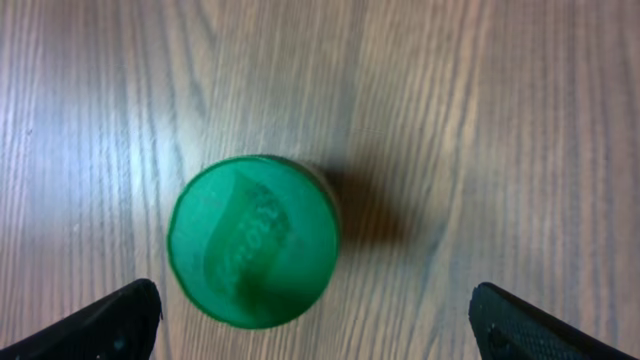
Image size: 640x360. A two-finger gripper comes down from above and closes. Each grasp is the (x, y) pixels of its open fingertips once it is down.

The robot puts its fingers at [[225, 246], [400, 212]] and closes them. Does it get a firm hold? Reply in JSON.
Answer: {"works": false, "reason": "finger_hits_object"}

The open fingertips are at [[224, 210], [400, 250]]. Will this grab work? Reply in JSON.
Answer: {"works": false, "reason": "finger_hits_object"}

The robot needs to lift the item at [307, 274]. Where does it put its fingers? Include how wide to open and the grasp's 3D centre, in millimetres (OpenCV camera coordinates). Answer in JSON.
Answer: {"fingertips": [[212, 152], [325, 312]], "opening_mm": 86, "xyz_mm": [-22, 23, 142]}

